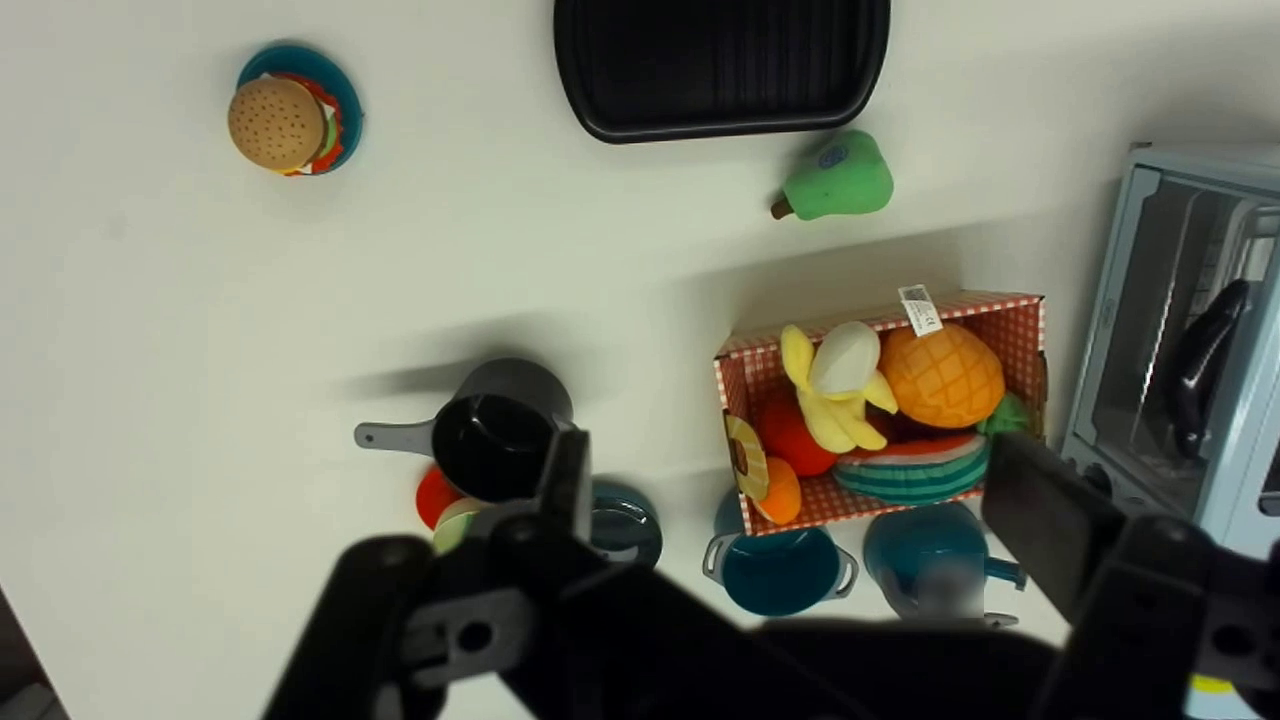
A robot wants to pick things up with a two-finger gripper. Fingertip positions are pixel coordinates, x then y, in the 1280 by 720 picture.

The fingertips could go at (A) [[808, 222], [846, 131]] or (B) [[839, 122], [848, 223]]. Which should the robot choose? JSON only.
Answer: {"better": "B", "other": "slips"}

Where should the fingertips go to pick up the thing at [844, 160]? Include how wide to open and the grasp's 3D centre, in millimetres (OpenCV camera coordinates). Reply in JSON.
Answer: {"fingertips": [[834, 125], [842, 222]], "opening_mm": 81, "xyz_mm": [162, -155, 609]}

